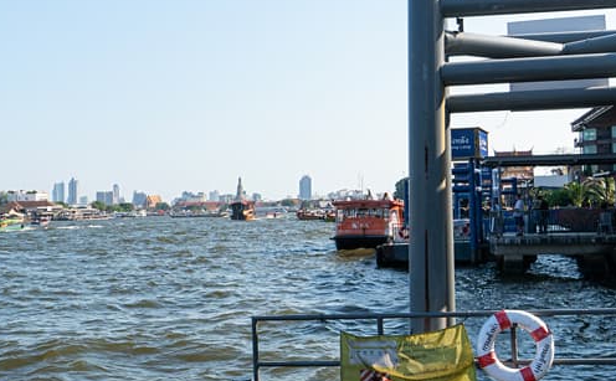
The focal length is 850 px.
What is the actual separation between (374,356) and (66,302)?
72.4 feet

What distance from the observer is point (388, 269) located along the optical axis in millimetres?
46162

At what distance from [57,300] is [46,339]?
900cm

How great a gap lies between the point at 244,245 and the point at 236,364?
2294 inches

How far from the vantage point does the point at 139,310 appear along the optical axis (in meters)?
25.8

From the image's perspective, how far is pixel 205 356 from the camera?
17834 millimetres

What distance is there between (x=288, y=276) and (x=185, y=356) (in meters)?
23.9

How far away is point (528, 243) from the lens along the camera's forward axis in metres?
38.6

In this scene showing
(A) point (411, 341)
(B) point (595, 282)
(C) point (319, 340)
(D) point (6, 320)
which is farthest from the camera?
(B) point (595, 282)

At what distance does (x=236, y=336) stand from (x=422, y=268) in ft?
41.5

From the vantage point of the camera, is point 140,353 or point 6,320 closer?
point 140,353

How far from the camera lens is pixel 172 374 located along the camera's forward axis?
53.0 feet

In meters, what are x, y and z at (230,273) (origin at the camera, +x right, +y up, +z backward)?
(-3.83, -4.08, -41.68)

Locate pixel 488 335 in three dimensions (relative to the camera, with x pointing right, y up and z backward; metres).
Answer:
(1.66, -1.34, -7.99)

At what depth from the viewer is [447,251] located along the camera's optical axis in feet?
27.9

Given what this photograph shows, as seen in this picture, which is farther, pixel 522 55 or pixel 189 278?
pixel 189 278

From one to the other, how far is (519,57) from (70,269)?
3847 centimetres

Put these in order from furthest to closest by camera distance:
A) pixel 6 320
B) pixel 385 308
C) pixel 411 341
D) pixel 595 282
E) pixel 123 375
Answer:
pixel 595 282, pixel 385 308, pixel 6 320, pixel 123 375, pixel 411 341

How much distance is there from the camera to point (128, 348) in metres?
19.1

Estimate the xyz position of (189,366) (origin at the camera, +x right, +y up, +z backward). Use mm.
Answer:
(-2358, -3495, -16852)

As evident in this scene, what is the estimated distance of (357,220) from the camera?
198 feet

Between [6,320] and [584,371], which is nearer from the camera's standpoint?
[584,371]

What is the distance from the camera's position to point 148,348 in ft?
62.8
